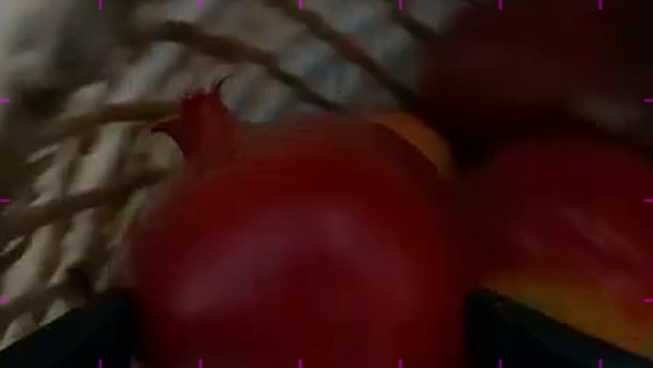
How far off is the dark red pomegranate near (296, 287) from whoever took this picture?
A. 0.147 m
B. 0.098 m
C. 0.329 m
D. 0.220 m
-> B
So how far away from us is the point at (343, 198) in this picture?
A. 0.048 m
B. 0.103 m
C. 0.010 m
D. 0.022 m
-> B
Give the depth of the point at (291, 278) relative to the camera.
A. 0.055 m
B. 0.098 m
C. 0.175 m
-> B
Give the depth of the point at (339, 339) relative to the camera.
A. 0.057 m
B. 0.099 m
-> B
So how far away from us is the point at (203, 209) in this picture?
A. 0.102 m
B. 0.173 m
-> A
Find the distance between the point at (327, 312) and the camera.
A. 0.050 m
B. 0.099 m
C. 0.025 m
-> B
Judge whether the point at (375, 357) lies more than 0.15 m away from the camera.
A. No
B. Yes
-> A
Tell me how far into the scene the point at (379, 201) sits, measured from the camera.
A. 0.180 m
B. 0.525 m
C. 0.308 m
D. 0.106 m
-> D
